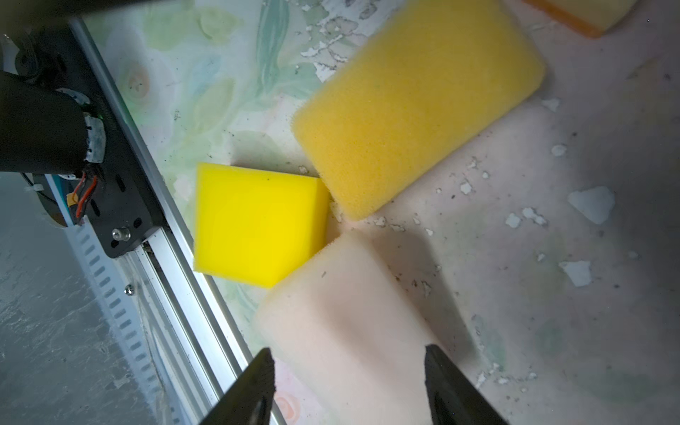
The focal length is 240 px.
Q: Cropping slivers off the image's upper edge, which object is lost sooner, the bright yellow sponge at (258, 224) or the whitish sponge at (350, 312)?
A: the bright yellow sponge
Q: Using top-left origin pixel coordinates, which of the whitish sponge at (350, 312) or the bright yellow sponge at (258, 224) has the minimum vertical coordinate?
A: the bright yellow sponge
